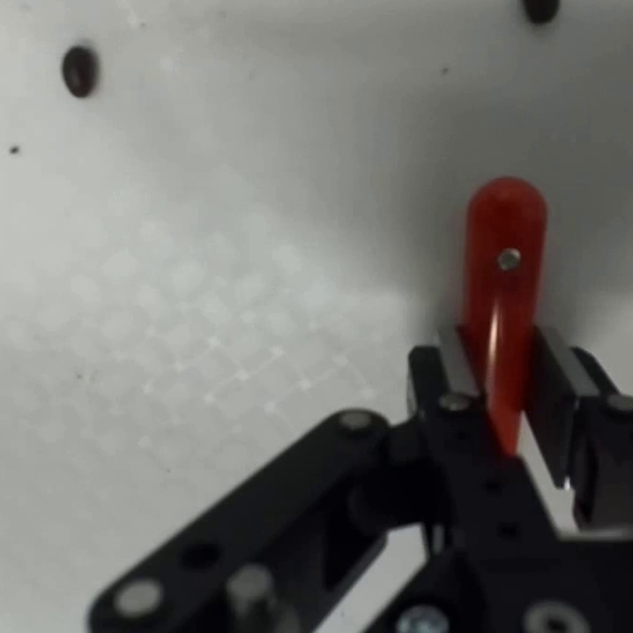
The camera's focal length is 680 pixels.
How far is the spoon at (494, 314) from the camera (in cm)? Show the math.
Actual size: about 1.6 cm
Edge pixels: (463, 313), (533, 317)
Size in the image = sqrt((533 - 463)^2 + (317 - 313)^2) = 70 px
Depth = focal length * actual size / size in the image = 680 * 1.6 / 70 = 15.5 cm
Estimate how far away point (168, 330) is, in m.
0.173
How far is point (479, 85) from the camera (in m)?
0.154
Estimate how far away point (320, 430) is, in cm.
11.9
